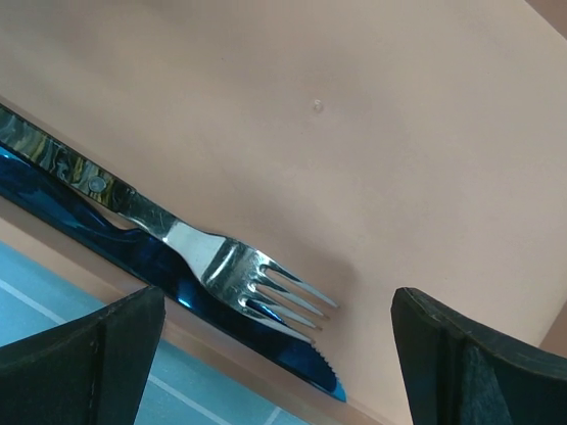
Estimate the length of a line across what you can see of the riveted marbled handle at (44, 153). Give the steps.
Real size ≈ 1.2 cm
Edges: (37, 165), (54, 138)
Size in pixels = sqrt((54 - 37)^2 + (165 - 138)^2) = 32 px
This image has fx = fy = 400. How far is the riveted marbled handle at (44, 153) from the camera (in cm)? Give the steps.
Distance = focal length * real size / size in pixels = 400 * 1.2 / 32 = 15.0 cm
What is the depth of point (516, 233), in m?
0.199
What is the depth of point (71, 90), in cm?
15.9
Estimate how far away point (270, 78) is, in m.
0.172
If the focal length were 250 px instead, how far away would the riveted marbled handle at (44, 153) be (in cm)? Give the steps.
Distance = focal length * real size / size in pixels = 250 * 1.2 / 32 = 9.4 cm
